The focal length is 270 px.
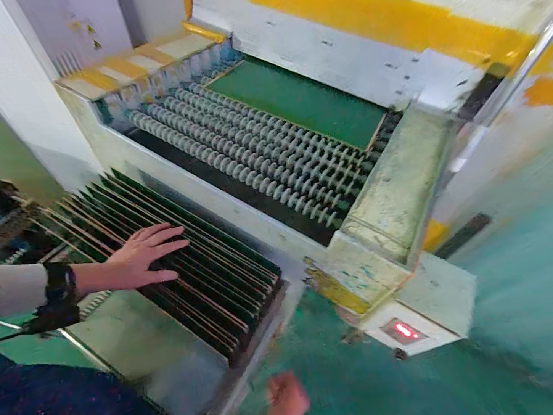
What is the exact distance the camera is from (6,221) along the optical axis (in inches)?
38.25

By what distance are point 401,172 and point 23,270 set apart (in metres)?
0.728

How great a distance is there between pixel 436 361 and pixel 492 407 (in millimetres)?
257

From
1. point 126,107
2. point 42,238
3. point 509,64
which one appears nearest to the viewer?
point 509,64

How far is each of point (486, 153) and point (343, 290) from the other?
629 mm

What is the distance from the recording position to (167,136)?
0.728 metres

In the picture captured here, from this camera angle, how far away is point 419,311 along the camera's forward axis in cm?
46.9

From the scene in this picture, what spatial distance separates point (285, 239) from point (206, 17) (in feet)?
2.890

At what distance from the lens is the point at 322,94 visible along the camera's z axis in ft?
3.045

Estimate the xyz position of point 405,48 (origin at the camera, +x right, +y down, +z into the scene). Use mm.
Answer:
(361, -445, 742)

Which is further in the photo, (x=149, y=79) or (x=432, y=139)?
(x=149, y=79)

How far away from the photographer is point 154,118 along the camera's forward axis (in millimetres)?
764

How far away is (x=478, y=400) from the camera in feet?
3.995

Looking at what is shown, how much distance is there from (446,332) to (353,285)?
0.570 feet

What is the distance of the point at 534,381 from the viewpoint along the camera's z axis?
4.203 feet

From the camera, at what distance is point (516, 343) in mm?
1257

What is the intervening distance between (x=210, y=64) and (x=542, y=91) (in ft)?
3.106

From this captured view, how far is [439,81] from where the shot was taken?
2.430 feet

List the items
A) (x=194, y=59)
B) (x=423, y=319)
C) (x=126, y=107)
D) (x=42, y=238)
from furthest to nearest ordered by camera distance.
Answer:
1. (x=42, y=238)
2. (x=194, y=59)
3. (x=126, y=107)
4. (x=423, y=319)

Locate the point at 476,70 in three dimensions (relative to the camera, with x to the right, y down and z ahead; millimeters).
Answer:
(517, -353, 685)

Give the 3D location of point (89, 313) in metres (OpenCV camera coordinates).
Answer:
(-0.614, 0.347, 0.870)

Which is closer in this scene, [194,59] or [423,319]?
[423,319]
